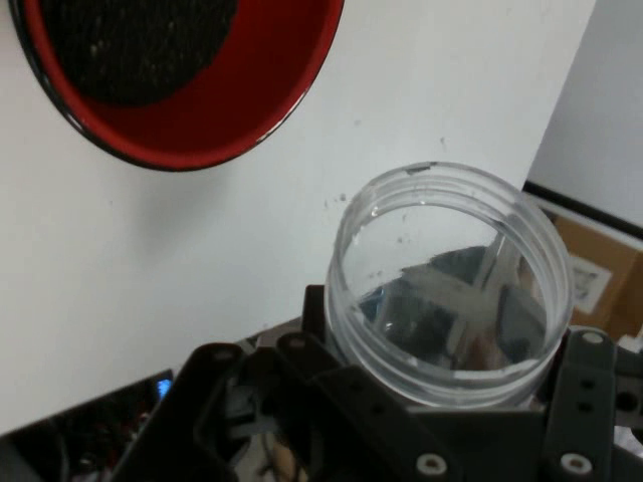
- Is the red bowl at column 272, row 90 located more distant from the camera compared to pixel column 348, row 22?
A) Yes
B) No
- B) No
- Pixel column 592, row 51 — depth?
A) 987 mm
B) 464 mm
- A) 987 mm
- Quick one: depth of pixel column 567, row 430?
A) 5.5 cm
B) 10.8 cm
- B) 10.8 cm
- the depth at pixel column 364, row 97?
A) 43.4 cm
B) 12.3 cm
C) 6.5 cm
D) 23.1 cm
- A) 43.4 cm
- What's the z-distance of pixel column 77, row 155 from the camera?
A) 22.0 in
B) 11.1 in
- B) 11.1 in
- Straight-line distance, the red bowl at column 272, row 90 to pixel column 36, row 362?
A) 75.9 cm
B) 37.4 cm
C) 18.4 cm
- C) 18.4 cm
